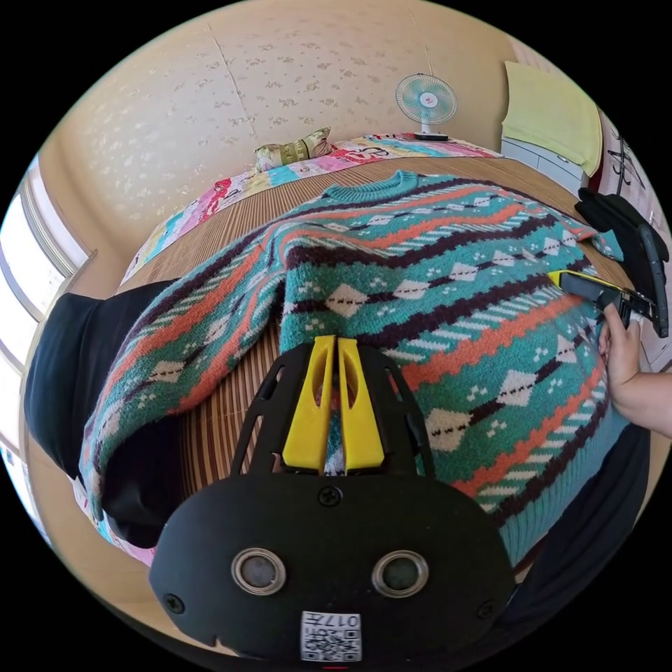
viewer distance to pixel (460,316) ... 20.6 centimeters
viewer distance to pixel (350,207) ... 39.5 centimeters
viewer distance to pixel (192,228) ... 68.2 centimeters
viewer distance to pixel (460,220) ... 29.4 centimeters
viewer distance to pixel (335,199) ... 42.2 centimeters
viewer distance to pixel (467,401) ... 16.6 centimeters
